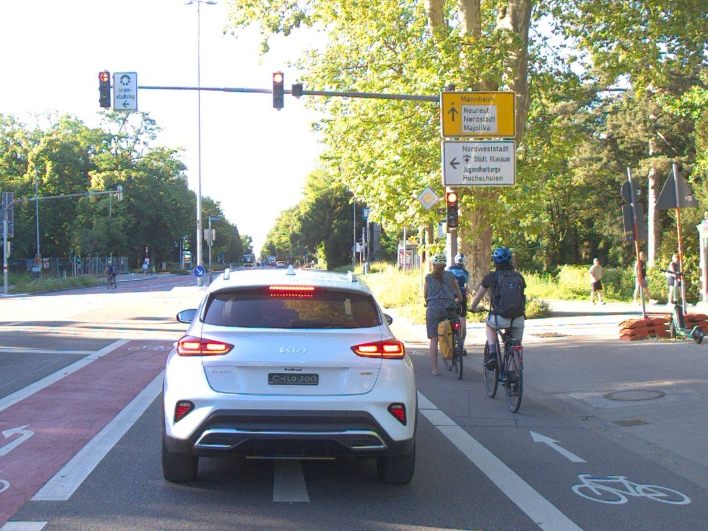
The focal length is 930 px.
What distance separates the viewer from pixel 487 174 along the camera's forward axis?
2258 centimetres

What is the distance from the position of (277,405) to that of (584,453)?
11.0 ft

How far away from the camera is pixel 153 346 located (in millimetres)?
17248

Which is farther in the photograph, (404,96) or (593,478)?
(404,96)

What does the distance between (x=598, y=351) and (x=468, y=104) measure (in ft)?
28.2

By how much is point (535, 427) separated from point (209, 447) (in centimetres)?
423

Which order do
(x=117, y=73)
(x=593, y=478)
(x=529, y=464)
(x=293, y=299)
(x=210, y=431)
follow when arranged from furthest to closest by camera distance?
1. (x=117, y=73)
2. (x=529, y=464)
3. (x=593, y=478)
4. (x=293, y=299)
5. (x=210, y=431)

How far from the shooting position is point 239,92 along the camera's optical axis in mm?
22506

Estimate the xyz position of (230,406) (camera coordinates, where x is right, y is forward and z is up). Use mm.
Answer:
(-802, 6053, -876)

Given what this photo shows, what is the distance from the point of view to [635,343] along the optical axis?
16.5m

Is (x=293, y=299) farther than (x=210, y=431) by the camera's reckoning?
Yes

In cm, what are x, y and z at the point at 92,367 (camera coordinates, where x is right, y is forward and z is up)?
(-389, 1372, -145)

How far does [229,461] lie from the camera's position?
6005 mm

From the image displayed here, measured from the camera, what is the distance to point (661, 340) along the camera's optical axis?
16552mm

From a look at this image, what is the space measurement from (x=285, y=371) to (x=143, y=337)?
45.0ft

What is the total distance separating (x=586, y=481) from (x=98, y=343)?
495 inches

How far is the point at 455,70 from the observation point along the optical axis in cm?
2328

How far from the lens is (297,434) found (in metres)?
6.03

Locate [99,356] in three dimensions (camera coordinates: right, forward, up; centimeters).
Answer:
(-422, 1527, -144)

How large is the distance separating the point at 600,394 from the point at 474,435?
10.8 ft

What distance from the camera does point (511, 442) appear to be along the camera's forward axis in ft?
27.6

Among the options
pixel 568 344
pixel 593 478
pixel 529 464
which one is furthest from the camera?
pixel 568 344
